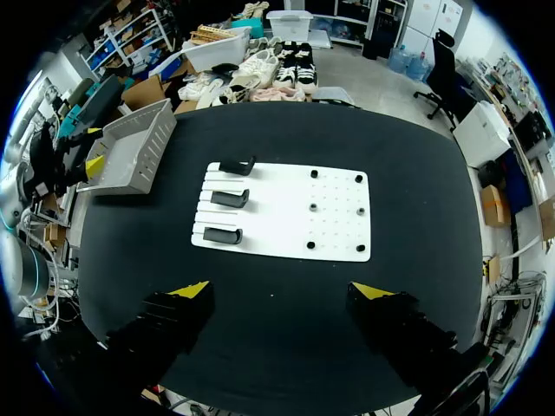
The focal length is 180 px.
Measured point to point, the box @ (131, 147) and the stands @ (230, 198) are forty-three centimetres apart.
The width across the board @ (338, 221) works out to sixteen centimetres.
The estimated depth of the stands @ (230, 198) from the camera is twenty-eight centimetres.
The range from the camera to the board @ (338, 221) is twenty-eight centimetres.
